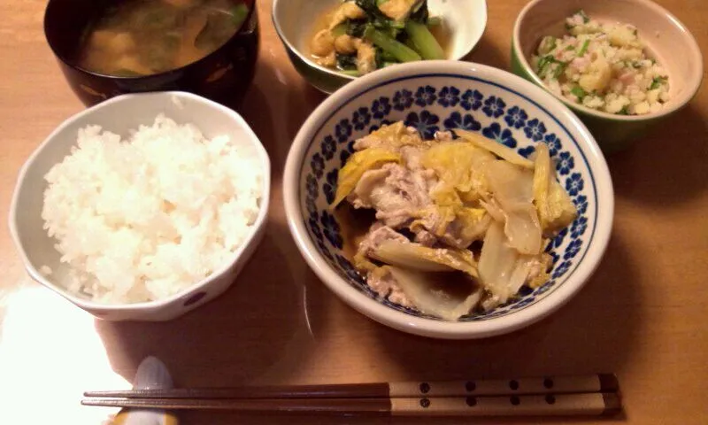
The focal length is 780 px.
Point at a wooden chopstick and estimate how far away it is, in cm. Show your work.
Pixel: (404, 405)
Edge pixels: (86, 401), (617, 405)
Size in pixels = √((617 − 86)² + (405 − 401)²) = 531 px
Actual size ≈ 22.4 cm
Distance from the camera = focal length × actual size / size in pixels = 780 × 22.4 / 531 = 32.9 cm
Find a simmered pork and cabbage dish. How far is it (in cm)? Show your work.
Pixel: (449, 218)
Edge pixels: (334, 200), (567, 225)
Size in pixels = √((567 − 334)² + (225 − 200)²) = 234 px
Actual size ≈ 10.4 cm
Distance from the camera = focal length × actual size / size in pixels = 780 × 10.4 / 234 = 34.7 cm
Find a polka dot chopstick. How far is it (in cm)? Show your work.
Pixel: (396, 397)
Edge pixels: (81, 401), (617, 397)
Size in pixels = √((617 − 81)² + (401 − 397)²) = 536 px
Actual size ≈ 22.7 cm
Distance from the camera = focal length × actual size / size in pixels = 780 × 22.7 / 536 = 33.0 cm
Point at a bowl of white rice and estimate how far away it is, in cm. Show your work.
Pixel: (142, 205)
Edge pixels: (19, 248), (268, 161)
Size in pixels = √((268 − 19)² + (248 − 161)²) = 264 px
Actual size ≈ 12.0 cm
Distance from the camera = focal length × actual size / size in pixels = 780 × 12.0 / 264 = 35.5 cm
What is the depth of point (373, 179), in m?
0.351
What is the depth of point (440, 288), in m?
0.338
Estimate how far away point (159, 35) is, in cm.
41.2
